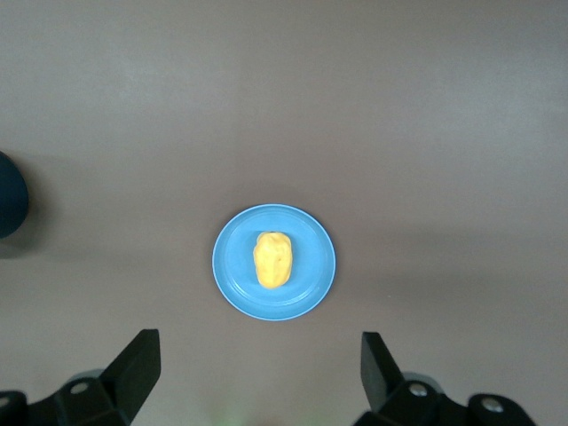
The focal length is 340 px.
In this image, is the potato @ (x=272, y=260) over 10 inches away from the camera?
Yep

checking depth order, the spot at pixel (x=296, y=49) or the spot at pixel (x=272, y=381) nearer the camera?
The spot at pixel (x=296, y=49)

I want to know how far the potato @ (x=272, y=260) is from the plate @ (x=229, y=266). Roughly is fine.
4 inches

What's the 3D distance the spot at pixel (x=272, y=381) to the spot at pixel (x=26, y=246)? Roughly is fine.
19 inches

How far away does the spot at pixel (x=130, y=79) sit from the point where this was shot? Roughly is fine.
20 inches

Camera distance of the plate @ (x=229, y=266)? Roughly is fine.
22 inches

